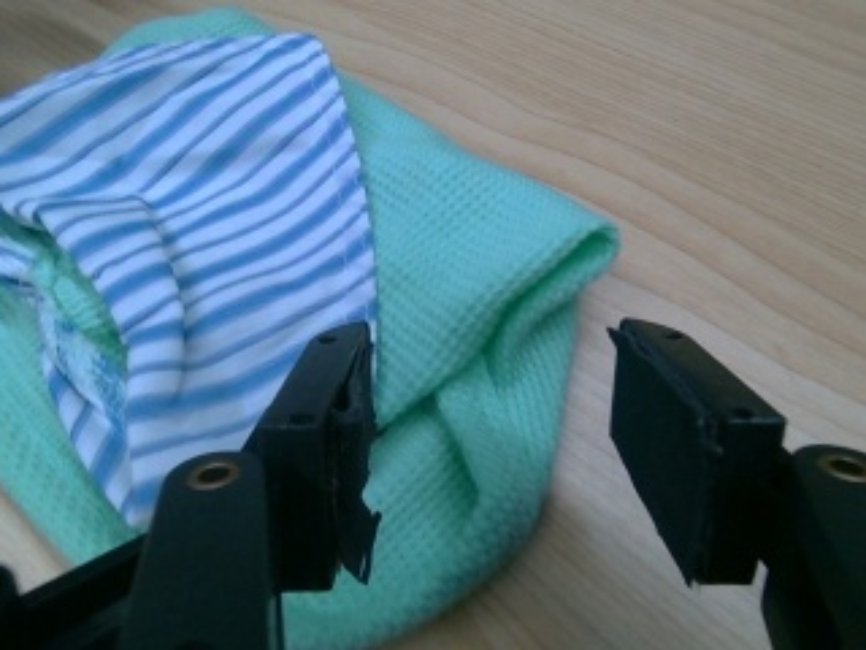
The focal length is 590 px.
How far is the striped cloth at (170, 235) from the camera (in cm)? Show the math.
Actual span ≈ 8.1 cm
Edges: (42, 318), (345, 123)
Span in the image = √((345 - 42)² + (318 - 123)²) = 360 px
Distance from the camera = focal length × actual span / span in the image = 590 × 8.1 / 360 = 13.3 cm
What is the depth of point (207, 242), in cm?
12.7
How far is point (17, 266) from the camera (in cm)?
12.1
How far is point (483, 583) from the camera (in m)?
0.106
